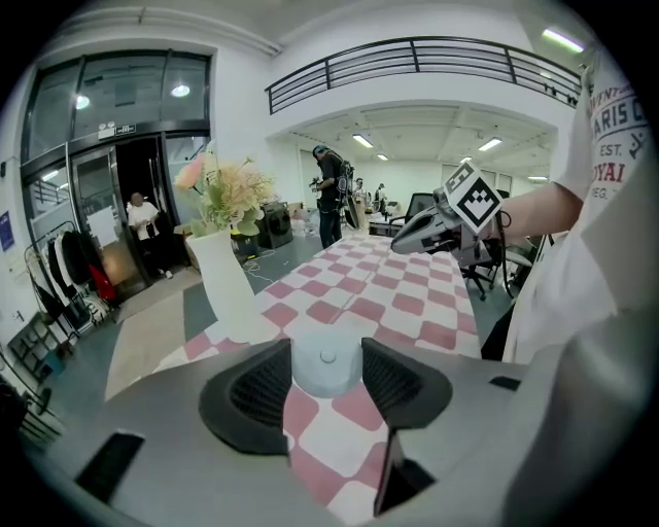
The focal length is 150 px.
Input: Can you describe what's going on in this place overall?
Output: This is a bright indoor workspace with white walls, a railed balcony above and a table covered in a checkered cloth. A gripper is in the foreground, and someone in a white shirt on the right has another gripper-like device with a black-and-white marker by their hand. Other people are in the background, one near the doorway and one standing beyond the table.
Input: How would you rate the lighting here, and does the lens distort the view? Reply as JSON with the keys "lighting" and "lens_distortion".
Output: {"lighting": "bright indoor lighting", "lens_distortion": "strong fisheye curvature with dark corners"}
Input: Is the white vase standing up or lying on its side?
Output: The white vase is standing upright.
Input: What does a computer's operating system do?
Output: It manages the computer's hardware and lets other programs run on it.
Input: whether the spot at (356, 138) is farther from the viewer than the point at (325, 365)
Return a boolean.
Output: True
